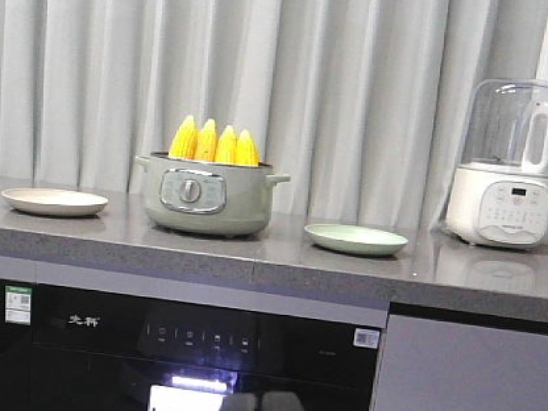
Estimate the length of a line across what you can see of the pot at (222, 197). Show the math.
Physical size ≈ 23.4 cm
Edges: (144, 189), (271, 202)
Apparent size = √((271 − 144)² + (202 − 189)²) = 128 px
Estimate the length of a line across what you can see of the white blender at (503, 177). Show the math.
Physical size ≈ 35.4 cm
Edges: (493, 245), (518, 81)
Apparent size = √((518 − 493)² + (245 − 81)²) = 166 px
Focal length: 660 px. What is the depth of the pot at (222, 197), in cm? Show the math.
Depth = focal length × physical size / apparent size = 660 × 23.4 / 128 = 120.7 cm
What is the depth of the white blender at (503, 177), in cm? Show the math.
Depth = focal length × physical size / apparent size = 660 × 35.4 / 166 = 140.7 cm
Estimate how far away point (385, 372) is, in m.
1.086
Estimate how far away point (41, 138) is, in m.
1.689
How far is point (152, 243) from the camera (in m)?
1.087
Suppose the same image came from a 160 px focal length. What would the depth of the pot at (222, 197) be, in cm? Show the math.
Depth = focal length × physical size / apparent size = 160 × 23.4 / 128 = 29.2 cm
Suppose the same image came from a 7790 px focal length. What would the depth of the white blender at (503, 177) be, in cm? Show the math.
Depth = focal length × physical size / apparent size = 7790 × 35.4 / 166 = 1661.2 cm
